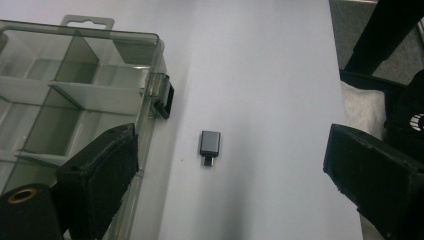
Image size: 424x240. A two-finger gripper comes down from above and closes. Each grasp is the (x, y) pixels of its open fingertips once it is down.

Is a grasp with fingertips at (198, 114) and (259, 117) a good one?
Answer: No

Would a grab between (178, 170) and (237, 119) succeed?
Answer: Yes

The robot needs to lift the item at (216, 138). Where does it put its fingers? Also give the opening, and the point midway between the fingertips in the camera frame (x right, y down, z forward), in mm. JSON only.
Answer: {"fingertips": [[187, 144], [232, 146]], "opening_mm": 35, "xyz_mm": [-1, 20, 170]}

